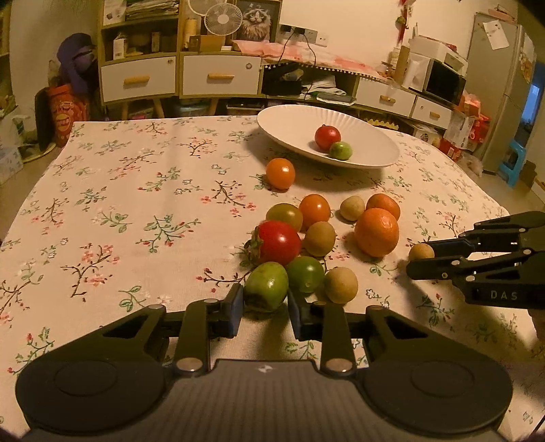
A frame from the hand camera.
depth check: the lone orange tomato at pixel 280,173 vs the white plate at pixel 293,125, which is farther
the white plate
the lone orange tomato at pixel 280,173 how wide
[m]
around 0.03m
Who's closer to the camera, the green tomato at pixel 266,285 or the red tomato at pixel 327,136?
the green tomato
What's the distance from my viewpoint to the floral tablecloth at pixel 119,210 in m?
around 0.22m
